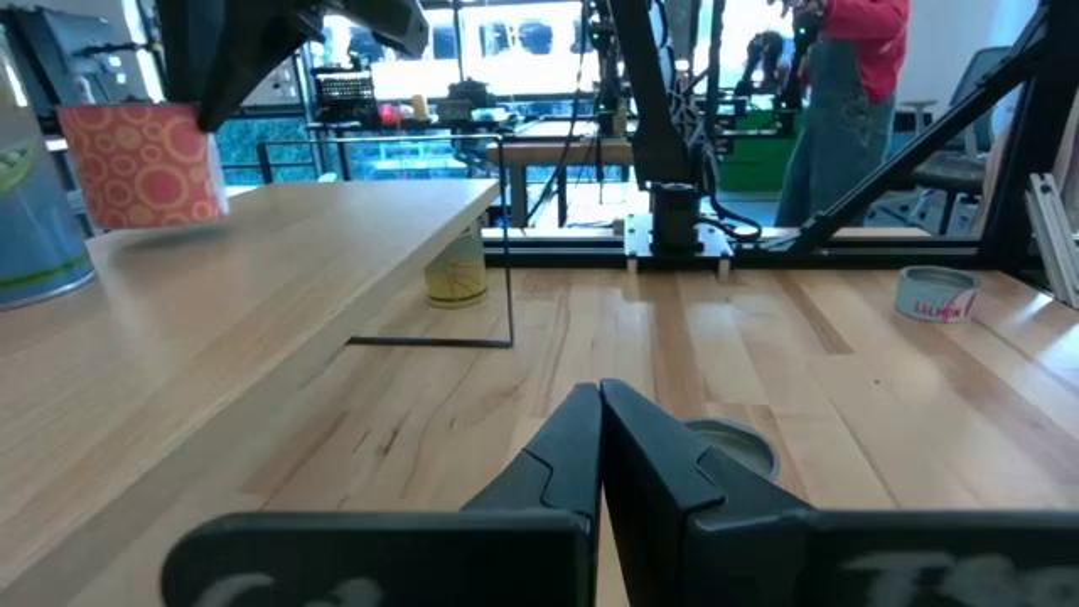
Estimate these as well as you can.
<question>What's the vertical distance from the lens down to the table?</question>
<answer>The camera is at 22.1 centimeters.</answer>
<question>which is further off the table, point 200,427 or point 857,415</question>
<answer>It's point 200,427.</answer>
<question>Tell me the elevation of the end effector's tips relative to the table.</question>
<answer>The tips are 16.0 centimeters up.</answer>
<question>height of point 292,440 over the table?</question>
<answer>Its height is 0.0 centimeters.</answer>
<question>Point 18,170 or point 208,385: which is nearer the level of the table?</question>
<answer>Point 208,385 is lower.</answer>
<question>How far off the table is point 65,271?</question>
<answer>It's 15.7 centimeters up.</answer>
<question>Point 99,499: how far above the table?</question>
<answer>It's 14.9 centimeters up.</answer>
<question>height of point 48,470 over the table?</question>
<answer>Its height is 14.8 centimeters.</answer>
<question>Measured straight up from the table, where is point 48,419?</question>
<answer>Its height is 14.8 centimeters.</answer>
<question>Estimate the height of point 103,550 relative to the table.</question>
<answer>It's 14.2 centimeters up.</answer>
